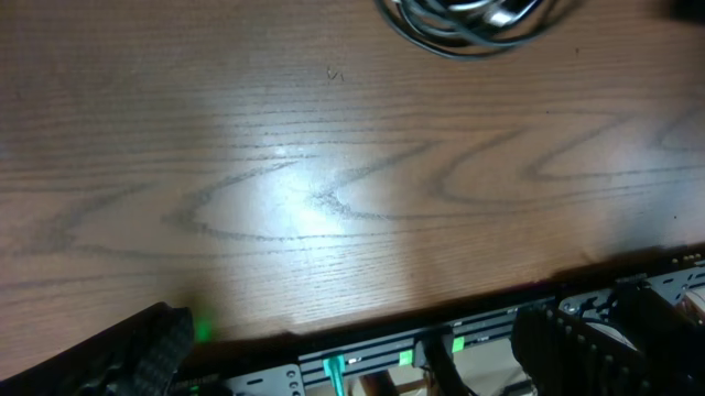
Depth-wise, which is further back, the spot at <202, 157> or the spot at <329, 319>?
=> the spot at <329, 319>
Please tell me the depth of the spot at <500, 37> as seen from the camera.
=> 25.9 centimeters
How far off is the spot at <41, 79> from whoever took this picture?
=> 20.6 centimeters
